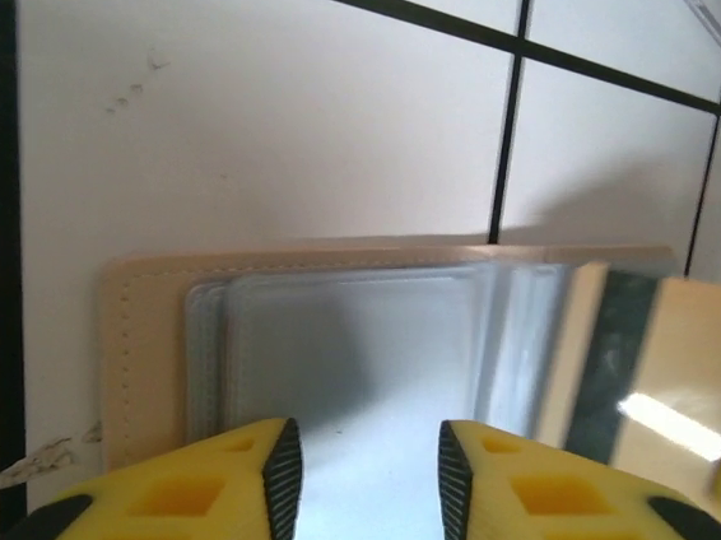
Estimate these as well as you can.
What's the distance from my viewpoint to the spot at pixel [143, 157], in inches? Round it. 3
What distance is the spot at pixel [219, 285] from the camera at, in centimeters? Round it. 9
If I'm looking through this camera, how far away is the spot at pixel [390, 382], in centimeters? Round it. 11
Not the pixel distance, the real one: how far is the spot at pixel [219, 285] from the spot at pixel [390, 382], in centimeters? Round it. 4
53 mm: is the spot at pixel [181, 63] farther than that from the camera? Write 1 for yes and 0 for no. 1
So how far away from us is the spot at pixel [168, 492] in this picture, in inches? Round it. 3
